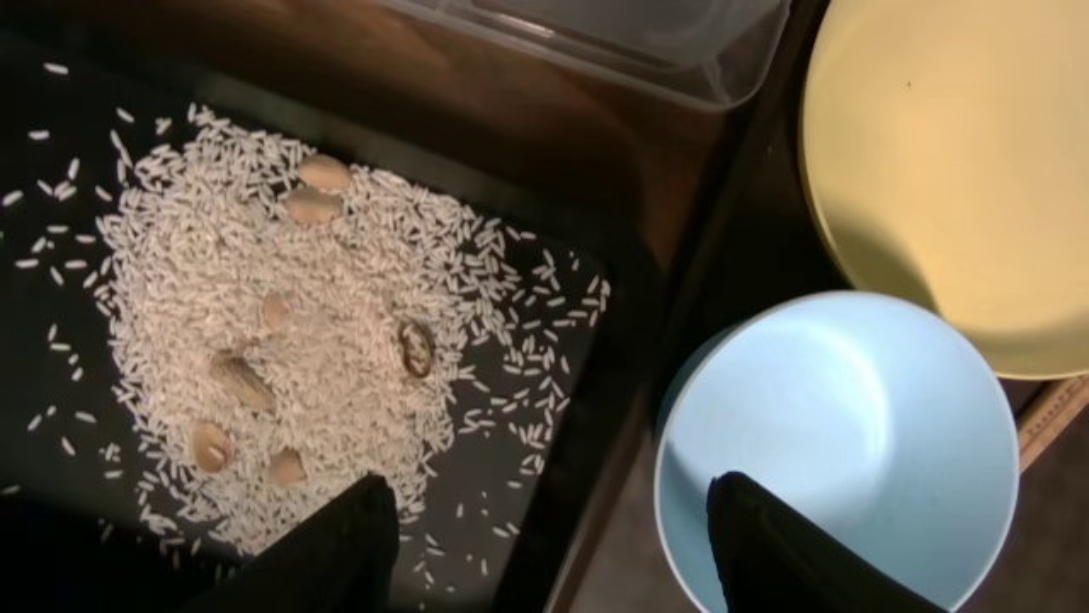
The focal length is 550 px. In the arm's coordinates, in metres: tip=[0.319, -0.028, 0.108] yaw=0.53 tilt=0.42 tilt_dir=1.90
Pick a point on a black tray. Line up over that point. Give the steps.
Black tray: at (46, 521)
Where the gripper would land: (518, 381)
Offset right in the image ≈ -0.174 m
Offset up in the image ≈ -0.053 m
Image right, in the arm's axes = (cos(yaw), sin(yaw)) = (cos(0.53), sin(0.53)) = (0.863, 0.506)
Image up, in the arm's axes = (-sin(yaw), cos(yaw)) = (-0.506, 0.863)
Move = offset right * image right + offset up * image up = -0.174 * (0.863, 0.506) + (-0.053) * (-0.506, 0.863) = (-0.123, -0.134) m
Target = tip + move = (0.319, -0.028) + (-0.123, -0.134) = (0.196, -0.162) m
Length of the move = sqrt((-0.123)^2 + (-0.134)^2) = 0.182 m
Lined up before moving (within 0.02 m)? 0.182 >= 0.02, so no
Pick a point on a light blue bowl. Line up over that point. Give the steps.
Light blue bowl: at (838, 399)
Where the gripper would land: (518, 381)
Offset right in the image ≈ 0.126 m
Offset up in the image ≈ -0.008 m
Image right, in the arm's axes = (cos(yaw), sin(yaw)) = (cos(0.53), sin(0.53)) = (0.863, 0.506)
Image up, in the arm's axes = (-sin(yaw), cos(yaw)) = (-0.506, 0.863)
Move = offset right * image right + offset up * image up = 0.126 * (0.863, 0.506) + (-0.008) * (-0.506, 0.863) = (0.113, 0.057) m
Target = tip + move = (0.319, -0.028) + (0.113, 0.057) = (0.432, 0.029) m
Length of the move = sqrt(0.113^2 + 0.057^2) = 0.127 m
Lined up before moving (within 0.02 m)? 0.127 >= 0.02, so no
